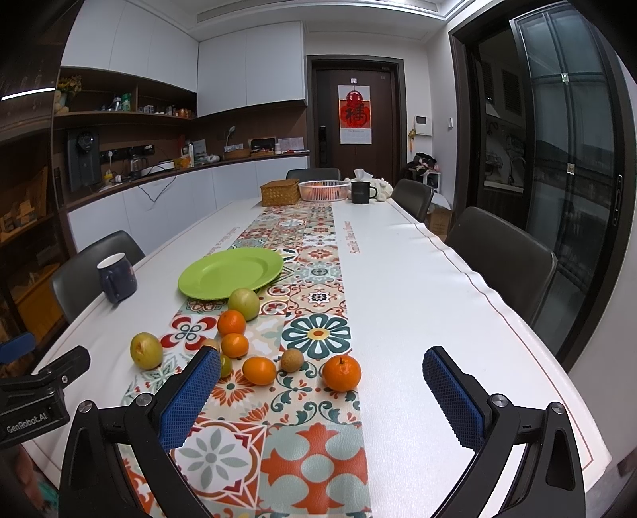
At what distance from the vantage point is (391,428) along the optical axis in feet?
0.642

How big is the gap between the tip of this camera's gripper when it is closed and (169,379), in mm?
81

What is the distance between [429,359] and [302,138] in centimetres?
241.6

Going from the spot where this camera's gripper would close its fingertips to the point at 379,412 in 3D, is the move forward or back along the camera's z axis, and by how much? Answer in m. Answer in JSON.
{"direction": "forward", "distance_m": 0.085}

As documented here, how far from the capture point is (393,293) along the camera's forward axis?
40.7 centimetres

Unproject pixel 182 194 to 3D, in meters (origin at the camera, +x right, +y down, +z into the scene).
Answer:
(-1.015, -0.579, 1.509)

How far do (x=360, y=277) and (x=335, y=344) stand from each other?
0.610 feet

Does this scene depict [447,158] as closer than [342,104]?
Yes

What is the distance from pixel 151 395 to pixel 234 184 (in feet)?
7.546

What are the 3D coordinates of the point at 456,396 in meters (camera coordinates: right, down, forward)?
(0.050, 0.045, 0.073)

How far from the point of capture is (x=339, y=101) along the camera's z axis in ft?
6.857

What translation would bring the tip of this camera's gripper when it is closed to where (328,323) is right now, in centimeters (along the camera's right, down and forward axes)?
(0.8, 3.3, 21.7)

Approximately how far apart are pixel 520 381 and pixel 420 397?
0.145 m

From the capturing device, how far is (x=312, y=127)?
6.824 feet

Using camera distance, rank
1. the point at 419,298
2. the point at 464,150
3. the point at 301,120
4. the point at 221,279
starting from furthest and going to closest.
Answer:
the point at 301,120, the point at 464,150, the point at 221,279, the point at 419,298

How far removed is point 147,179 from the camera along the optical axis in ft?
3.680

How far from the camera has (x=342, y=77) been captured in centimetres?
195.5

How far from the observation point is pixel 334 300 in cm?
39.9

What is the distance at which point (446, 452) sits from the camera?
161 mm

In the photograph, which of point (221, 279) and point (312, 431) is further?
point (221, 279)

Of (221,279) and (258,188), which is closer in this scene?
(221,279)

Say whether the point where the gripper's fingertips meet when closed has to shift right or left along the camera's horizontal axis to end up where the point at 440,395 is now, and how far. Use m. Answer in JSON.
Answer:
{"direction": "right", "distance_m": 0.049}

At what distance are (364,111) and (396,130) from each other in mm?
387

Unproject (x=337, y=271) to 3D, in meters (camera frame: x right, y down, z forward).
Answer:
(0.029, -0.005, 0.487)

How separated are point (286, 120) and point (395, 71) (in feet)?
4.212

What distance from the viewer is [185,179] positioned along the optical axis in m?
1.530

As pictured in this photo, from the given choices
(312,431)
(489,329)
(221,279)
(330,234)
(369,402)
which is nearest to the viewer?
(312,431)
